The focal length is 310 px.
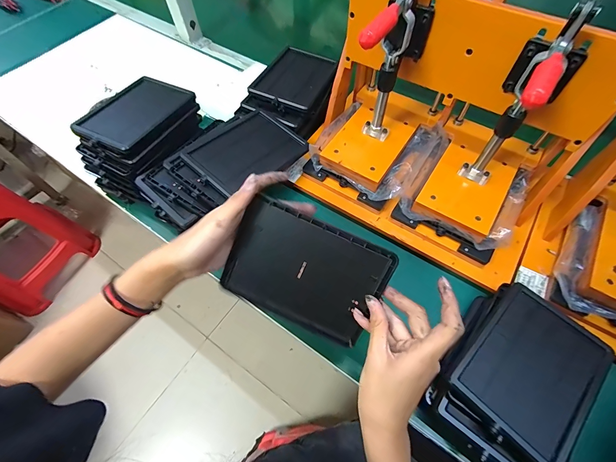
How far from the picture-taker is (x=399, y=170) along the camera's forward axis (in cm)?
46.6

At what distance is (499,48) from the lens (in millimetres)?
343

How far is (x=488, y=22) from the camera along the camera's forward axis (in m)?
0.333

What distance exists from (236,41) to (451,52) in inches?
49.31

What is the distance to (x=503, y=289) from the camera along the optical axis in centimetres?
38.5

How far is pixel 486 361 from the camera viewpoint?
331mm

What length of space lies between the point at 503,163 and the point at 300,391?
0.925m

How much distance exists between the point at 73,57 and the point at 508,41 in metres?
0.996

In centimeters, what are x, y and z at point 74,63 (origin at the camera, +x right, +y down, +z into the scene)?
(-62.8, -45.2, 82.3)

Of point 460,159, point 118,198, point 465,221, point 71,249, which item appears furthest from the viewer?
point 71,249

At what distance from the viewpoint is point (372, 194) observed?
0.462 m

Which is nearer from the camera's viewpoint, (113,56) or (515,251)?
(515,251)

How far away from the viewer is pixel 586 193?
0.391 m

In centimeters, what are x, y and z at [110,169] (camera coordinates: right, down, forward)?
(-30.5, -9.5, 47.1)

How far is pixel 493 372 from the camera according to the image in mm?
326

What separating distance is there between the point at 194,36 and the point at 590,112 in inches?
30.75

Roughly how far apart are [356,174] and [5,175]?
5.394 ft

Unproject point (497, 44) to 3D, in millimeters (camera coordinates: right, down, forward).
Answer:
(212, -208, 341)

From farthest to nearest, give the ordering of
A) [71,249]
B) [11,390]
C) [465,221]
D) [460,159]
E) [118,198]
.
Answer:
[71,249]
[118,198]
[460,159]
[465,221]
[11,390]

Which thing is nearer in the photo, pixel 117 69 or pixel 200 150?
pixel 200 150

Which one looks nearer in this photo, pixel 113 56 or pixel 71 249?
pixel 113 56

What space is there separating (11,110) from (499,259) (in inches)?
45.32

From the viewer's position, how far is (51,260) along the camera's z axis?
116.2 centimetres
